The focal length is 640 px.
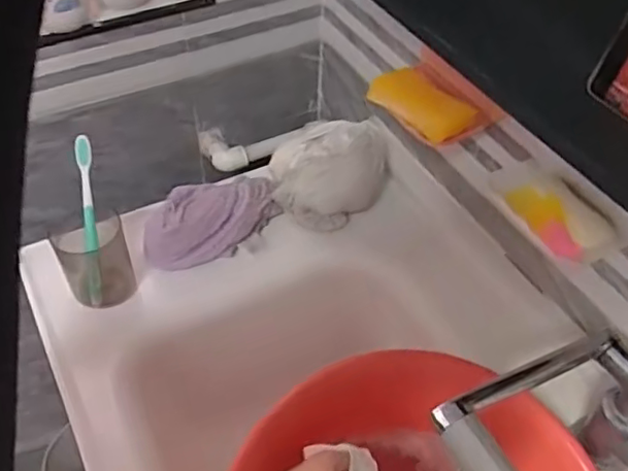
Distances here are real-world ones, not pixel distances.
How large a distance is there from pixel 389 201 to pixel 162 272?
11.98 inches

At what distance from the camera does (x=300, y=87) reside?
107.6 centimetres

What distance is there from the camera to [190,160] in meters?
1.051

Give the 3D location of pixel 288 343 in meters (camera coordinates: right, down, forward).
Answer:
(-0.032, 0.136, 0.803)

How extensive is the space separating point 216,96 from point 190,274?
36.2 centimetres

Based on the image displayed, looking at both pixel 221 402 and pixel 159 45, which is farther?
pixel 159 45

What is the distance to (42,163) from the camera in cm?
91.7

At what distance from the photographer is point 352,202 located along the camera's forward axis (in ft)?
2.650

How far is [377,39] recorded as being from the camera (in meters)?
1.027

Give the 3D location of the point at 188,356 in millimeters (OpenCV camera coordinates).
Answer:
(-149, 143, 752)

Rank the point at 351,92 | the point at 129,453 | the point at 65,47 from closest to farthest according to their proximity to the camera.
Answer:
the point at 129,453 → the point at 65,47 → the point at 351,92

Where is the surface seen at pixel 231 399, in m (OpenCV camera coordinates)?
(-0.104, 0.206, 0.801)

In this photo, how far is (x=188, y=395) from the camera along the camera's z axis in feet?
2.538

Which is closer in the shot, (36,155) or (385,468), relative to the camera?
(385,468)

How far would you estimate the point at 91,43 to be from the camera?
85.7 centimetres

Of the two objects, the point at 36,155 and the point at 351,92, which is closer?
the point at 36,155

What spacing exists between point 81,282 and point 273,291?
23.1cm

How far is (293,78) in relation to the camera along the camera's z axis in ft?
3.463

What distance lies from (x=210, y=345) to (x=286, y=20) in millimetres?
528

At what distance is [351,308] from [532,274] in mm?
224

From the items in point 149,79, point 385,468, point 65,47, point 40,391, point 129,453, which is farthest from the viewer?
point 40,391

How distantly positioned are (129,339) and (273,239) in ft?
0.693

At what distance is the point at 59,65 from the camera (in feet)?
2.773
